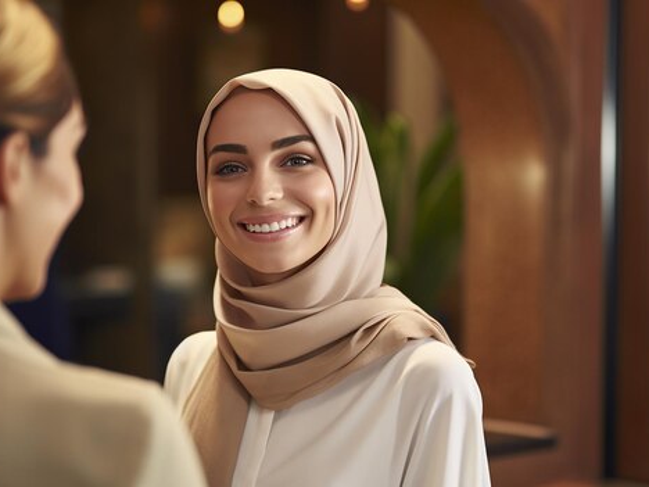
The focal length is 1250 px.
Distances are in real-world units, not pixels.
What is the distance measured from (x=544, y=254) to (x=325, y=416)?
2009 mm

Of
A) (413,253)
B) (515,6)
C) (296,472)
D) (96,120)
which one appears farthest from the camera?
(96,120)

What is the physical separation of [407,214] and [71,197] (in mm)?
4700

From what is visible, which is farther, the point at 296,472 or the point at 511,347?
the point at 511,347

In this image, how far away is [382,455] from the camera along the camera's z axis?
5.26 ft

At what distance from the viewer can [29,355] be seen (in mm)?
776

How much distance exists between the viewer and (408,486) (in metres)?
1.60

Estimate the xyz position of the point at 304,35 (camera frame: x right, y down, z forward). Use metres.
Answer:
(-0.11, -1.12, 6.71)

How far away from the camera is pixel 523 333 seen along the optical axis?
3555 mm

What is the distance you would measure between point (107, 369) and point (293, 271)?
185 inches

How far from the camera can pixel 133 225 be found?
20.4ft

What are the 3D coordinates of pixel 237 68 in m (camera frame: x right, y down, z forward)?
(-0.48, -0.97, 6.93)

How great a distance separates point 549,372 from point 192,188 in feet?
12.2

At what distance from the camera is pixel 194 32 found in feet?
22.6

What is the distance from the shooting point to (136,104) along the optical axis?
20.5 feet

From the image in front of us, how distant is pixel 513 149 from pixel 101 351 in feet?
10.4

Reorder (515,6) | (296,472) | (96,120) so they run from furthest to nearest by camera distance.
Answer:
(96,120)
(515,6)
(296,472)

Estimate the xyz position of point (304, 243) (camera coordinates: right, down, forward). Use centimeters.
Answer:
(-3, 0, 162)

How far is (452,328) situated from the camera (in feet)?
20.2

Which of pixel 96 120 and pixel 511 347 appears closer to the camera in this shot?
pixel 511 347

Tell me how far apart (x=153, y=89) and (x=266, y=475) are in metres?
5.20

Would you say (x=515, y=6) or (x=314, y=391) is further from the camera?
(x=515, y=6)

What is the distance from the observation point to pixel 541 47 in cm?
348
